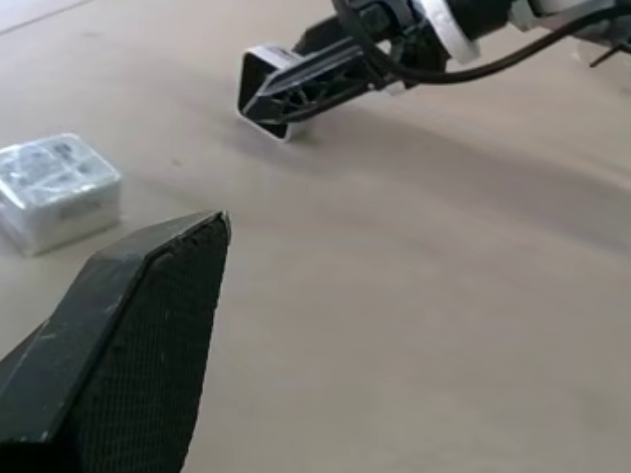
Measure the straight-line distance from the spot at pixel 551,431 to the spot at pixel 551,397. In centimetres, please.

1.5 cm

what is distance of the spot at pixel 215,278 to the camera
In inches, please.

3.9 in

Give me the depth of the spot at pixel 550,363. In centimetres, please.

26.3 cm

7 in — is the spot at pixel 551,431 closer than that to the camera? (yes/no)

No

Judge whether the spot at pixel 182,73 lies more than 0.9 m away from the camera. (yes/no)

No

